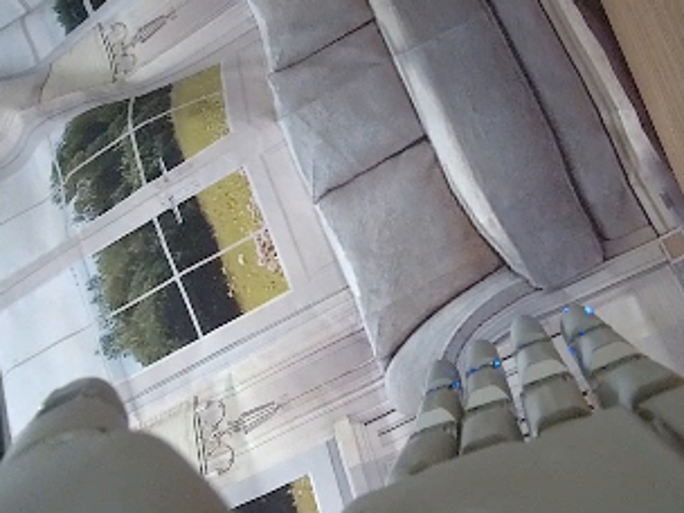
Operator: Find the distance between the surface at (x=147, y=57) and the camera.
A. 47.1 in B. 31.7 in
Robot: B
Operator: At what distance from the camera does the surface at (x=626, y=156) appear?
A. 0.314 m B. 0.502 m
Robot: B
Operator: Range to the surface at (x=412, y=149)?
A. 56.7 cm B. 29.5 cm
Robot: A
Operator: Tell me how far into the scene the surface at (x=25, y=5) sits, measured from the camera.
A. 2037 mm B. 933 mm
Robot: B
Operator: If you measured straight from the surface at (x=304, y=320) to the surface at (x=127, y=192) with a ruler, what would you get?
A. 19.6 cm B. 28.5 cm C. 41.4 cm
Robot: B
